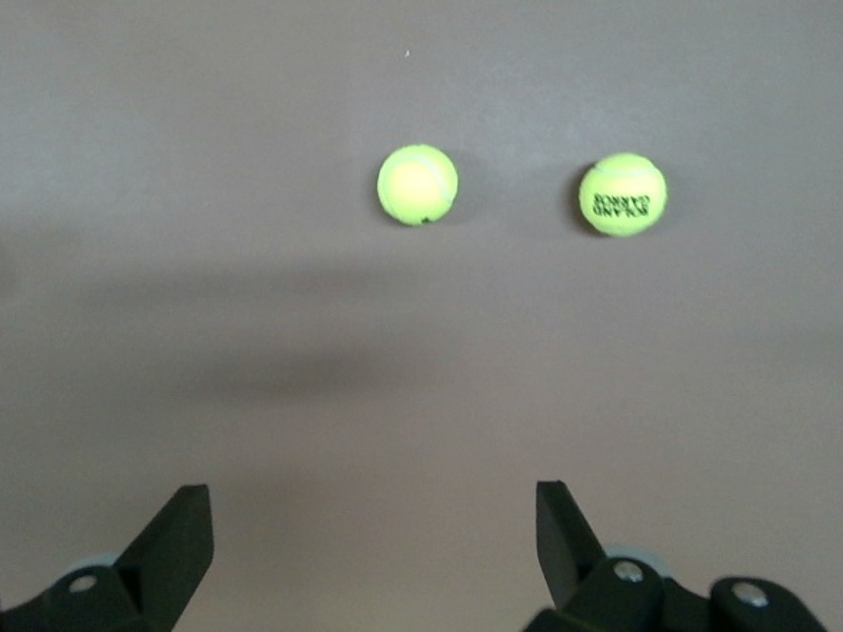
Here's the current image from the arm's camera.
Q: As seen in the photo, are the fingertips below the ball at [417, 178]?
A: yes
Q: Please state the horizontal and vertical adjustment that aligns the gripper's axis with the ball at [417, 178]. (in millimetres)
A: 19 mm to the right and 117 mm up
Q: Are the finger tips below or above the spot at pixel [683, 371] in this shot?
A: below
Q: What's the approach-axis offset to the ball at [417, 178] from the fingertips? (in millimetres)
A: 292 mm
